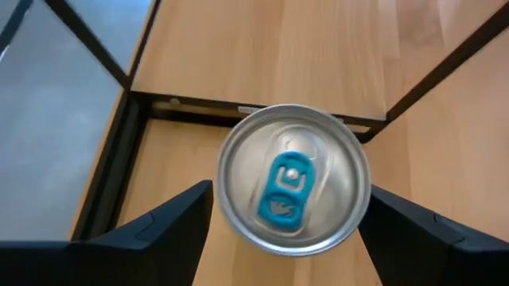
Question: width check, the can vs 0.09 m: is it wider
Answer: No

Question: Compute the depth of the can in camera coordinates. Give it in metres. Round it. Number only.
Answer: 0.08

